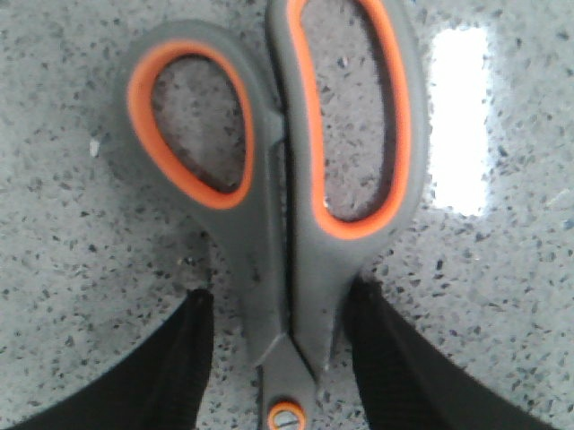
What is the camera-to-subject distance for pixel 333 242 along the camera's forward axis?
11.0 cm

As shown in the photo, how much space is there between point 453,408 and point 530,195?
66 millimetres

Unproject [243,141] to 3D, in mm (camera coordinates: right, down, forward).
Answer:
(-12, -15, 119)

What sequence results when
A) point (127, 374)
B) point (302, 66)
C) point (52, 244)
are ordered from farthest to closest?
point (52, 244)
point (302, 66)
point (127, 374)

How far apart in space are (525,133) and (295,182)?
0.190 feet

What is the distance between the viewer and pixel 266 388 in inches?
4.83

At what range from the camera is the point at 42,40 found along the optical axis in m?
0.12

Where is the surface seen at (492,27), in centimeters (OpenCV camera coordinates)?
(4.9, -4.1, 10.7)

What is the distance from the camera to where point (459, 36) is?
108mm

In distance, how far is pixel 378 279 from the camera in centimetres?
12.1

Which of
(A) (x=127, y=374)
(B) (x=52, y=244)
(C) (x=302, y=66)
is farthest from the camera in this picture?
(B) (x=52, y=244)

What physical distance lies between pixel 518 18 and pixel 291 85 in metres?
0.06

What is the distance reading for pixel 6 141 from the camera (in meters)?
0.12

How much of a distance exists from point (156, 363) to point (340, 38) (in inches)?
3.35

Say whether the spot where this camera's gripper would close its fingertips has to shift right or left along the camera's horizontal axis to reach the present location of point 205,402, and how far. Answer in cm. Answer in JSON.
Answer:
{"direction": "left", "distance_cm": 2.4}

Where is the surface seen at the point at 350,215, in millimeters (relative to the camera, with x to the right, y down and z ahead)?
(17, 5, 119)

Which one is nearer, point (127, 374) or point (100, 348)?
point (127, 374)

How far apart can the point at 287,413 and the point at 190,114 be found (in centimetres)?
8.5

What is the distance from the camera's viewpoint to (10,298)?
0.438 feet

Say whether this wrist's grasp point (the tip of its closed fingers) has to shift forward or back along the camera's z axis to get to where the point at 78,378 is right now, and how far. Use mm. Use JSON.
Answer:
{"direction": "forward", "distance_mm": 19}

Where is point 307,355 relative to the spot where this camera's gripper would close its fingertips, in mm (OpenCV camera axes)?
(6, 9, 3)

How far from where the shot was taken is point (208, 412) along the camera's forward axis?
0.13 metres

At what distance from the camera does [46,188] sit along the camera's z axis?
12.6 cm

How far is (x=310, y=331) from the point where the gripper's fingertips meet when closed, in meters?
0.007

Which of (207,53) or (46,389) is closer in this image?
(207,53)

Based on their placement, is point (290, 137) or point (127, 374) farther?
point (290, 137)

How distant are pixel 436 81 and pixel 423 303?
0.06m
